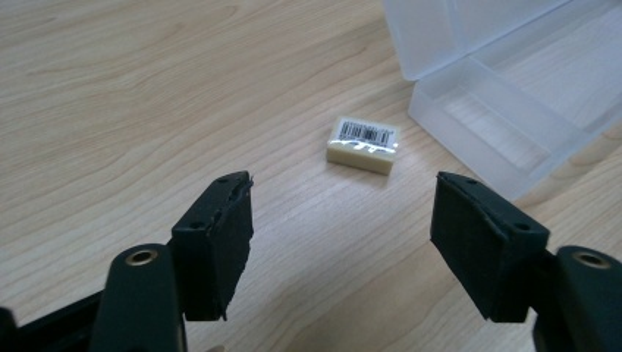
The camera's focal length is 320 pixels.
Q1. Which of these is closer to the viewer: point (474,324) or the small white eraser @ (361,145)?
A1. Of the two, point (474,324) and the small white eraser @ (361,145), the one nearest the camera is point (474,324).

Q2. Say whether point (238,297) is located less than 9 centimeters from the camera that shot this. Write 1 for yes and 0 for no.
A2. 0

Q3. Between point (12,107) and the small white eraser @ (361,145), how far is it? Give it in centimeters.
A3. A straight line from the small white eraser @ (361,145) to point (12,107) would be 20.0 centimeters long.

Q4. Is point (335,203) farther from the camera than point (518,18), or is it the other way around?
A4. Between point (335,203) and point (518,18), the more distant from the lens is point (518,18).

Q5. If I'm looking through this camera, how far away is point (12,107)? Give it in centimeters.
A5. Relative to the camera, point (12,107) sits at a depth of 18.2 centimeters.

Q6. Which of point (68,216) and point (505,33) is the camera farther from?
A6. Between point (68,216) and point (505,33), the object deeper in the scene is point (505,33).

